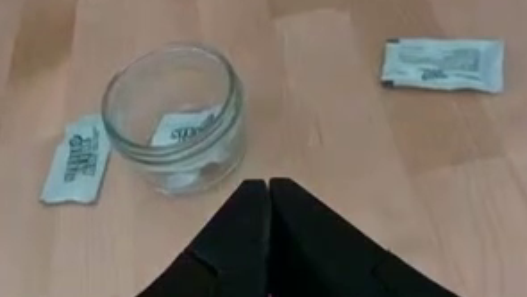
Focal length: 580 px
[request] What's the distance from my viewpoint to the green-and-white packet at pixel (449, 65) (meters)?
[reply] 0.315m or so.
[request] how long the green-and-white packet at pixel (449, 65) is (meters)?
[reply] Somewhere around 0.061m.
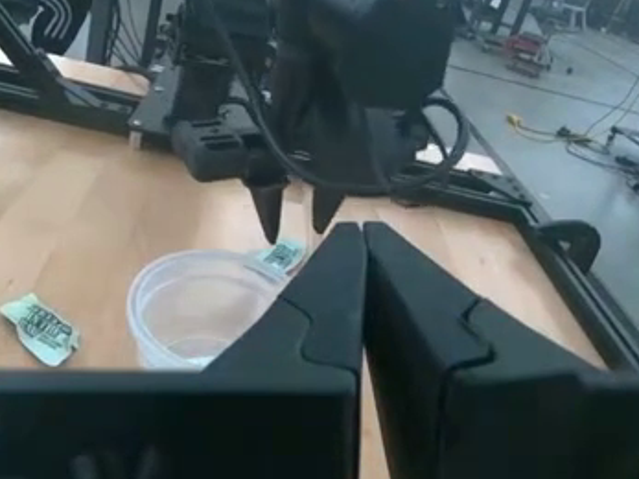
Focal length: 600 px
[request] What's the distance from my viewpoint to the small packet at pixel (50, 339) (meters)?
[reply] 0.345m or so.
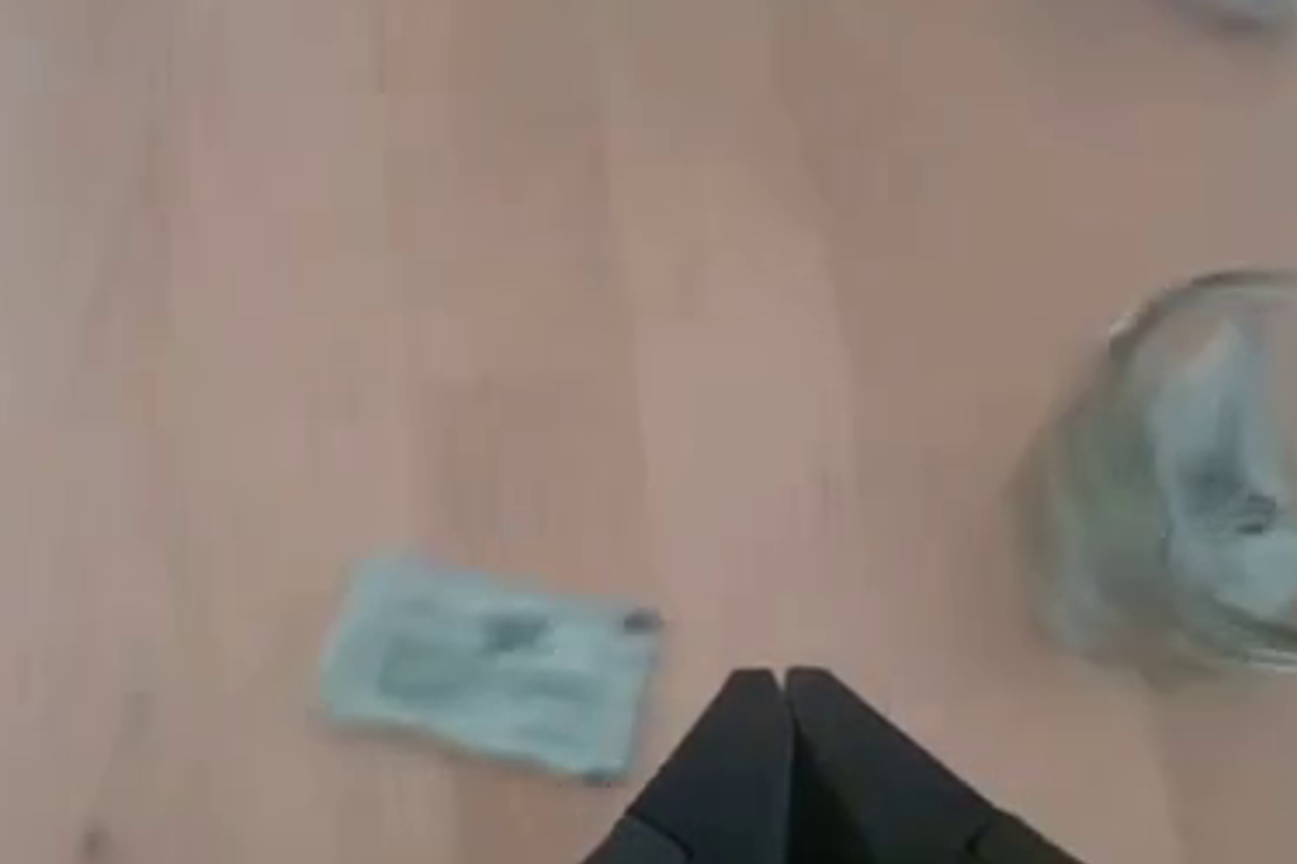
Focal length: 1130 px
[request] What's the distance from my viewpoint to the small green-and-white paper sweetener packet at pixel (476, 661) (meters)?
[reply] 0.221m or so.
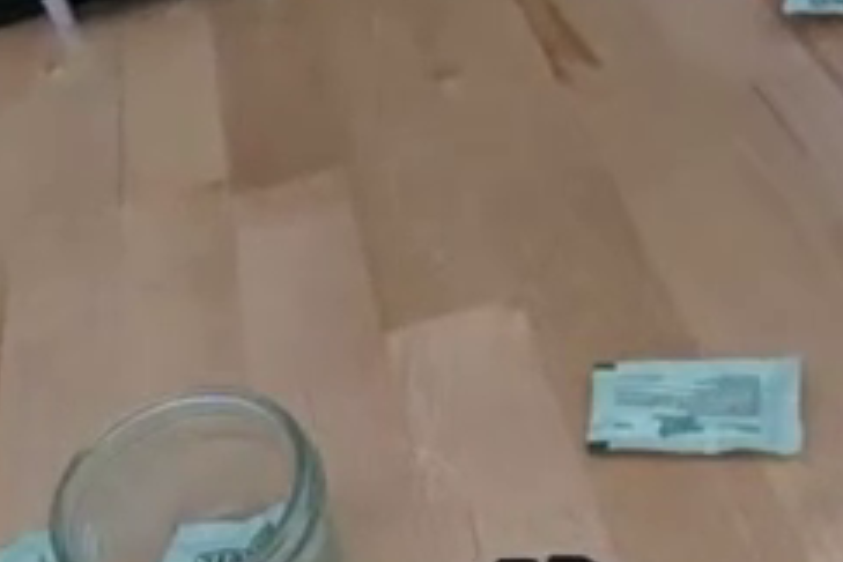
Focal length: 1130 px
[request] What's the distance from my viewpoint to the green-and-white packet at pixel (671, 404) (meters)?
[reply] 0.337m or so.
